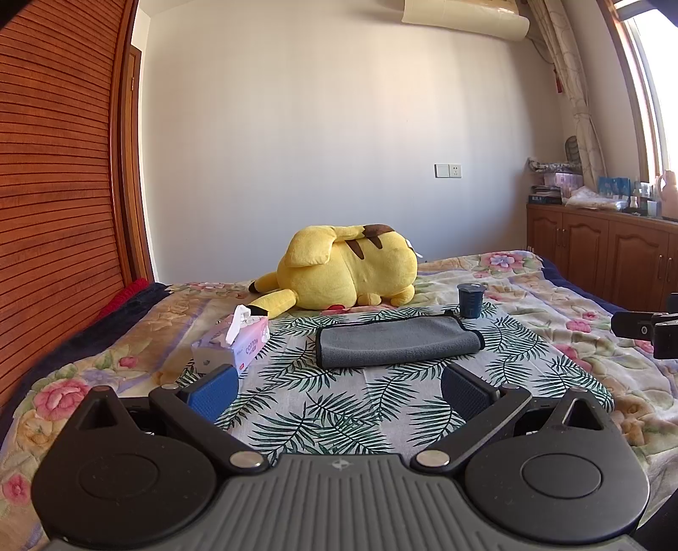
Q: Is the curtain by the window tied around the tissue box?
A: No, it hangs beside the window.
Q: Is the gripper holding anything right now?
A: No, its jaws are open and there is nothing held between them.
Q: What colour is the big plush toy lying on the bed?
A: The plush toy is mostly yellow, with brown stripes.
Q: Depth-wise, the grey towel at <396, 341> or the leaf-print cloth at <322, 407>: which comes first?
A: the leaf-print cloth
